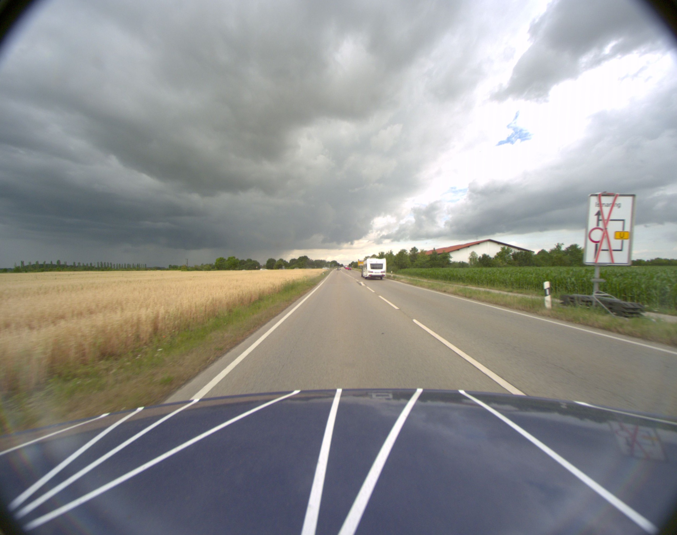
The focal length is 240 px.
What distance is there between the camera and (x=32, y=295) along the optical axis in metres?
7.61

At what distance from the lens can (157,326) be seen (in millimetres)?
5518

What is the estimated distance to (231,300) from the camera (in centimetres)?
882

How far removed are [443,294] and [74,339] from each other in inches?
594

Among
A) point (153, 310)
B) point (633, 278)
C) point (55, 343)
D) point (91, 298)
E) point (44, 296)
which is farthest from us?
point (633, 278)

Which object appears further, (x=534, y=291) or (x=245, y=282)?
(x=534, y=291)

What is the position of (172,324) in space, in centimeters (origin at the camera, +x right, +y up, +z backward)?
(-390, -127, -554)

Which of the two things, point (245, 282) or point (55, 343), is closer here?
point (55, 343)

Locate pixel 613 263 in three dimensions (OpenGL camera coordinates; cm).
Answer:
(783, 19, -680)

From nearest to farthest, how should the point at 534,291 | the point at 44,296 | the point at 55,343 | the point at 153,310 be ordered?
the point at 55,343 → the point at 153,310 → the point at 44,296 → the point at 534,291

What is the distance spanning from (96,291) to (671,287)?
23876 millimetres

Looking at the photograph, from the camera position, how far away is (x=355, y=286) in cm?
2071

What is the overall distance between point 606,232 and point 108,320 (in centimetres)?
1317

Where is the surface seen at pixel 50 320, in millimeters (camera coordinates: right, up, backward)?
(-5536, -968, -4556)

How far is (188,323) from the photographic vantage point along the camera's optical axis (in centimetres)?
626

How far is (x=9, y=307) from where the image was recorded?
571cm

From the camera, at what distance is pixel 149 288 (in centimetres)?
1056

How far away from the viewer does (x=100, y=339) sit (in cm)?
393

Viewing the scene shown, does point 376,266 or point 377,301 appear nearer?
point 377,301

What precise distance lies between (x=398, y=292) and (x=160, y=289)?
12649 millimetres

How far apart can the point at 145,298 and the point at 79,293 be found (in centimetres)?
368

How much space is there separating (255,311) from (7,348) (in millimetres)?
5492

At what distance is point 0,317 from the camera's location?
4715 mm
